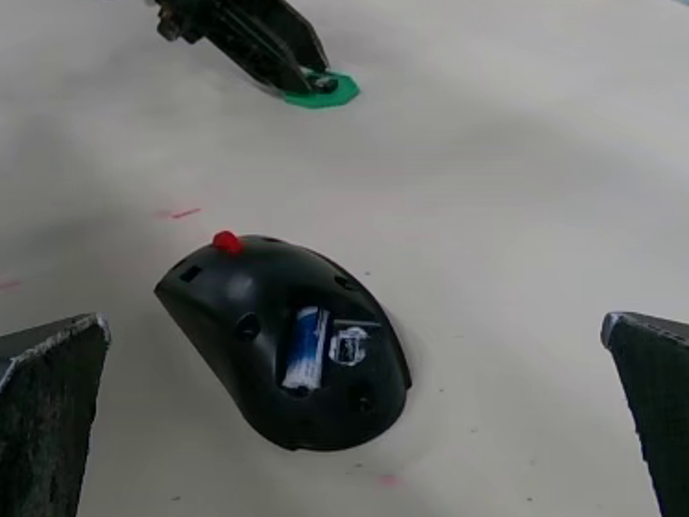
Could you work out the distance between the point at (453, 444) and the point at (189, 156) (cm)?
It's about 22.4 centimetres.
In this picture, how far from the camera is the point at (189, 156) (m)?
Looks like 0.386 metres.
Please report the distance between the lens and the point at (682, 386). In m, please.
Somewhere near 0.087 metres.
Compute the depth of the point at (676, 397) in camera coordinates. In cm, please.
8.9 centimetres.
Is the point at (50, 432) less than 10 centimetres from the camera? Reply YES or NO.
YES
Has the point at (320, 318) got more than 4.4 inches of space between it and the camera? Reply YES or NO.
YES
